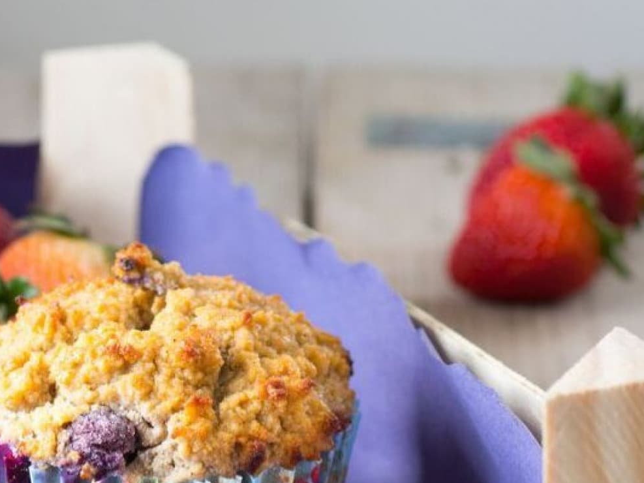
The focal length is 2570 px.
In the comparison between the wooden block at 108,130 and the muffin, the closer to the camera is the muffin.
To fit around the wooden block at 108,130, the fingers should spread four centimetres.
